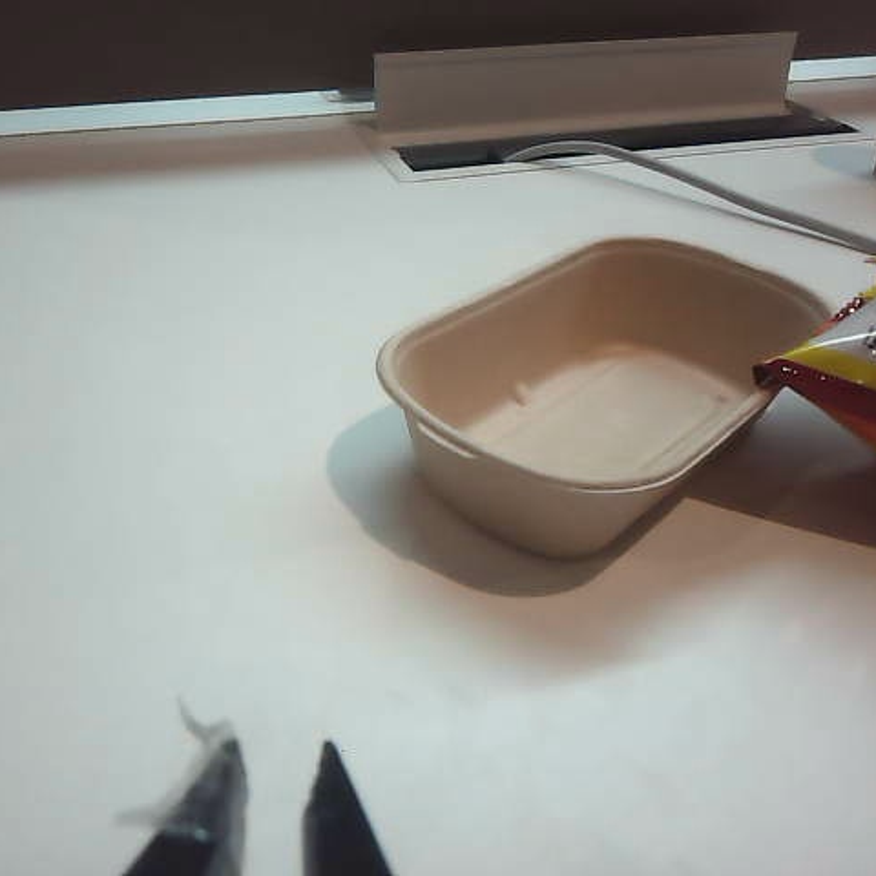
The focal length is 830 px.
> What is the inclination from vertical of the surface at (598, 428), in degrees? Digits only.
89
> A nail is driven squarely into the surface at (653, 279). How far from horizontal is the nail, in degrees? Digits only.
21
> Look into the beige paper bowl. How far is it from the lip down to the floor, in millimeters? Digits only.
46
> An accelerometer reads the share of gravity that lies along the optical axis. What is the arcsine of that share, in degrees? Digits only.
37
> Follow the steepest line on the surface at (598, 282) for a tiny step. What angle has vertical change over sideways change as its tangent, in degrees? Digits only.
71
